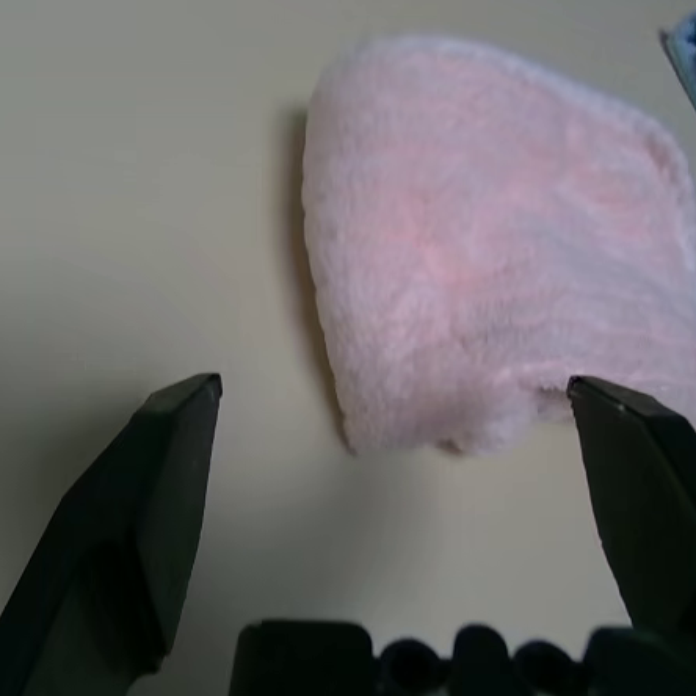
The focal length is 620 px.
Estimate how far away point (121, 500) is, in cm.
7.9
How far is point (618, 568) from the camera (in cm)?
9.6
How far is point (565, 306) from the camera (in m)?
0.181
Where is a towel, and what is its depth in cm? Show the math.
Position in the image: (503, 308)
Opposite edges: (493, 47), (529, 423)
Apparent size = √((529 - 493)² + (423 - 47)²) = 378 px
Actual size ≈ 11.7 cm
Depth = focal length · actual size / apparent size = 620 · 11.7 / 378 = 19.2 cm
